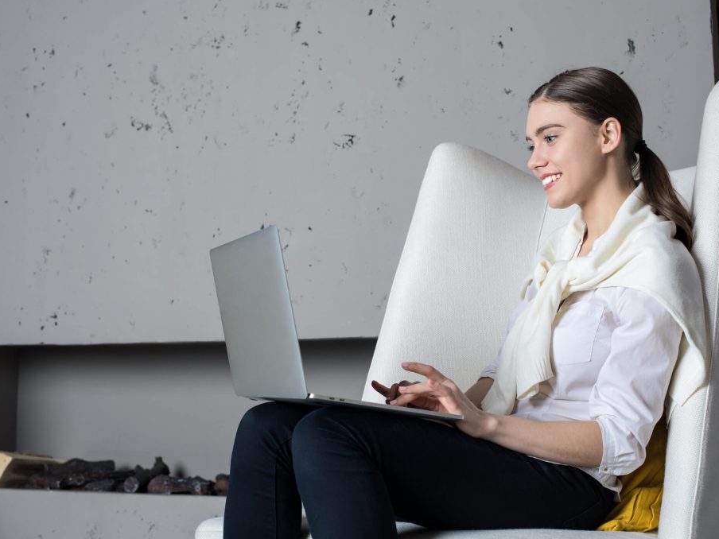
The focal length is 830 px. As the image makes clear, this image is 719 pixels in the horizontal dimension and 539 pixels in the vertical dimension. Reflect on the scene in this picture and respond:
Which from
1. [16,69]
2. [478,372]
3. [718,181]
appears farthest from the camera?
[16,69]

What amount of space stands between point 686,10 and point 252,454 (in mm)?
1640

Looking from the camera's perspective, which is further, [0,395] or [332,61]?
[0,395]

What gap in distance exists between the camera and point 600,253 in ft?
4.08

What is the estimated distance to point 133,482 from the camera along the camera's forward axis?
102 inches

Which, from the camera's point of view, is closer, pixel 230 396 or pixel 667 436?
pixel 667 436

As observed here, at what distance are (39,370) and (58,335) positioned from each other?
499mm

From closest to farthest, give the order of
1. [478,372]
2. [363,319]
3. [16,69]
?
1. [478,372]
2. [363,319]
3. [16,69]

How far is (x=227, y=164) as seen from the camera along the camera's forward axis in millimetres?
2535

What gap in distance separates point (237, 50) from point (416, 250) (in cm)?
122

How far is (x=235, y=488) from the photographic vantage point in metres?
1.14

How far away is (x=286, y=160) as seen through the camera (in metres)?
2.47

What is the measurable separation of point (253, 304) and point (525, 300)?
55cm

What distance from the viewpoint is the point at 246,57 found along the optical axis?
2.55 metres

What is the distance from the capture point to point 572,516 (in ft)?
3.69

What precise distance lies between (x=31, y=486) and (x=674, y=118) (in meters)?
2.24

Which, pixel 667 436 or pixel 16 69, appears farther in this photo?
pixel 16 69

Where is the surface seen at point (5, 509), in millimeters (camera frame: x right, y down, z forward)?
(-1117, 758, 2656)

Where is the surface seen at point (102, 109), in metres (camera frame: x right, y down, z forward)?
(-0.83, -0.52, 2.71)

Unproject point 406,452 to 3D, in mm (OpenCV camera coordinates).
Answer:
(59, 231, 1046)

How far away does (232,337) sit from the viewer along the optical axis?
124 centimetres

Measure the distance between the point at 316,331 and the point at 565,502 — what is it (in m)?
1.35

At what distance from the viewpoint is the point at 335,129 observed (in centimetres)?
242
